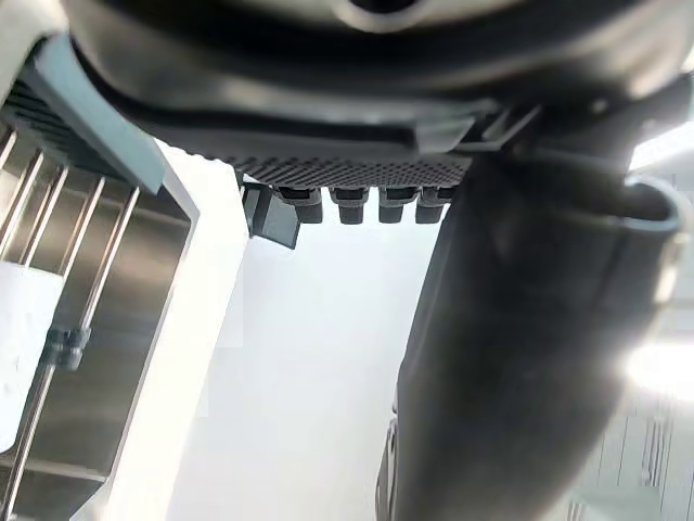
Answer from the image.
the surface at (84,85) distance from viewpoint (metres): 0.197
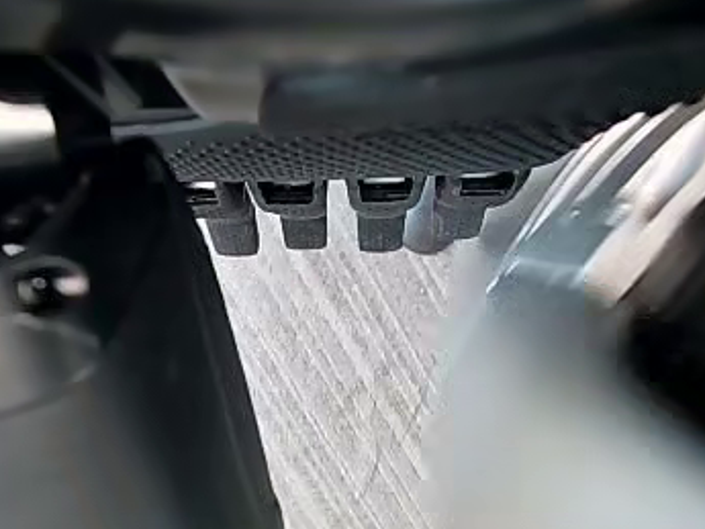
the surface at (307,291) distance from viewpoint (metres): 0.699
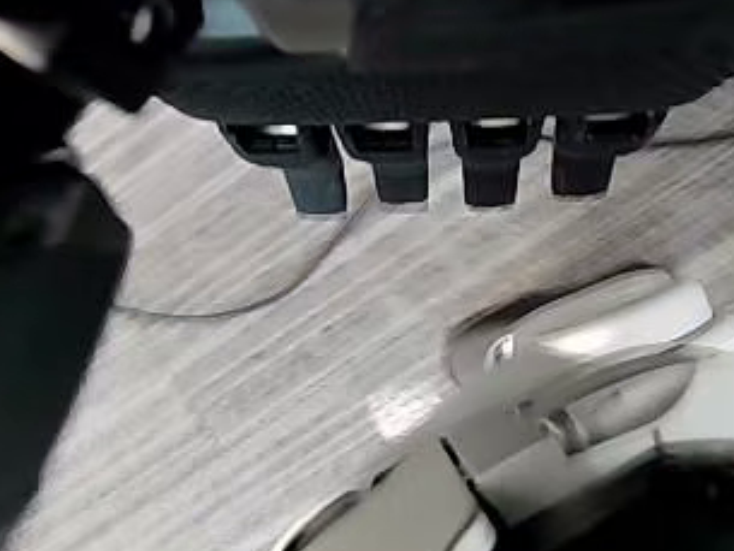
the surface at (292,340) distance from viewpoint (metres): 0.673
